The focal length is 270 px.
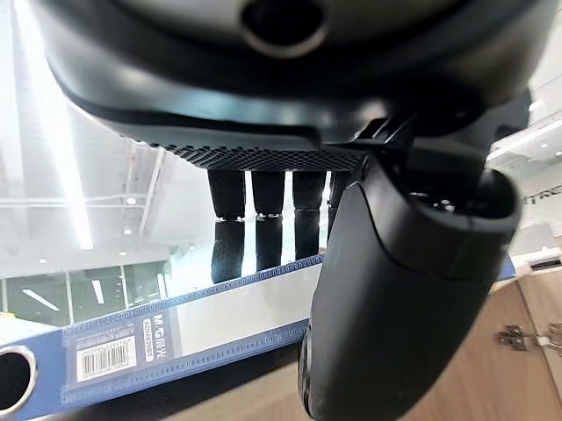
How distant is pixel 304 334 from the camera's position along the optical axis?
107 mm

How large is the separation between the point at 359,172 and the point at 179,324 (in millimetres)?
95

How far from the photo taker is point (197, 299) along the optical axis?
0.384 ft

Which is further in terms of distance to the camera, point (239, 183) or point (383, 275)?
point (239, 183)

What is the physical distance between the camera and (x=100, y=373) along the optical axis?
0.102m

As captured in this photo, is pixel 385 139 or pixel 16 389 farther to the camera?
pixel 16 389

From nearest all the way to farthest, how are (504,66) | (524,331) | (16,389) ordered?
(504,66) < (16,389) < (524,331)

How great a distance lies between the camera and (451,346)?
7.0 cm

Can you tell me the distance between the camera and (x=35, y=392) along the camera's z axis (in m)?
0.094

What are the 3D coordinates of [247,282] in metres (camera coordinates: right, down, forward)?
(-0.021, 0.028, 0.117)

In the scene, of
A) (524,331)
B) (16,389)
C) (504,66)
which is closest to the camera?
(504,66)

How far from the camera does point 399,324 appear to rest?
0.066m

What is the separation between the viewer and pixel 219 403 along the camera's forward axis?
0.092 metres

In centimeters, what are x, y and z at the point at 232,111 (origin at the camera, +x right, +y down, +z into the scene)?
(-1.4, -2.4, 6.0)

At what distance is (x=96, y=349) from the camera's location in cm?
10.7

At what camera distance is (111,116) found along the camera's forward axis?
6.2cm

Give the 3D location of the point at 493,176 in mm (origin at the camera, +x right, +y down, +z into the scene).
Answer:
(47, -10, 63)

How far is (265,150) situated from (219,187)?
2.24 inches

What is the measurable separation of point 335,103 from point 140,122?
0.151ft

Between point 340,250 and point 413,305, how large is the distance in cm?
2.3

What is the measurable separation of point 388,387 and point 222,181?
104 mm

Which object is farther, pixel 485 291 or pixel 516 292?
pixel 516 292

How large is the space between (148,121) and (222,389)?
0.093m
